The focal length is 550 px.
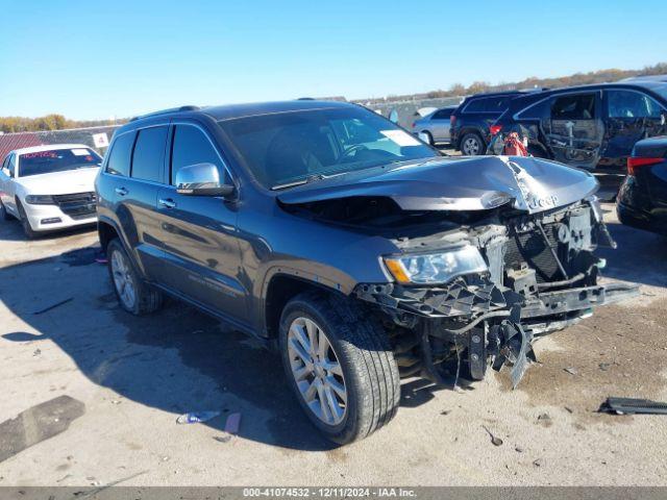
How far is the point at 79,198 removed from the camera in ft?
33.4

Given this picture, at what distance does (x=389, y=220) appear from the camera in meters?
3.00

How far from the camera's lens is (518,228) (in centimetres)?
316

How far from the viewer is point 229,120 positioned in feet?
13.0

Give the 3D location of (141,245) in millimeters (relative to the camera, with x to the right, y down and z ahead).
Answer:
(-1764, -43, 5035)

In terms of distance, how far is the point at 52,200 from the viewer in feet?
33.0

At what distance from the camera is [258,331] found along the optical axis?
11.8ft

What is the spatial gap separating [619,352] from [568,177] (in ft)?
4.74

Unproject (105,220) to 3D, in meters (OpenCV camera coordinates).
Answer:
(-2.36, -0.31, 5.69)

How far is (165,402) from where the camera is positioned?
3879 mm

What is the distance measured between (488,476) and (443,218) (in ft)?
4.48

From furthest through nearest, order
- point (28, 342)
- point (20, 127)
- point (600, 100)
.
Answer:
point (20, 127), point (600, 100), point (28, 342)

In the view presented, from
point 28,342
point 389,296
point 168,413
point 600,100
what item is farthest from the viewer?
point 600,100

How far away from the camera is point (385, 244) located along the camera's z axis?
270 cm

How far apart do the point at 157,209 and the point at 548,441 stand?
3.33 metres

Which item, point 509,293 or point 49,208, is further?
point 49,208

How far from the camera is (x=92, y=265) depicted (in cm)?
808

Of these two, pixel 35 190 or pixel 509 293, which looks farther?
pixel 35 190

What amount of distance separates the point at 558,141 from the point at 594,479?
7.98 m

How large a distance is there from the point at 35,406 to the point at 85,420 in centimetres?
54

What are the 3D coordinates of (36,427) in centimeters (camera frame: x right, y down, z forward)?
(-201, 120, 372)

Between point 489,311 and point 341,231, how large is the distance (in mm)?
851

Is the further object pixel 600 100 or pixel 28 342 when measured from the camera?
pixel 600 100
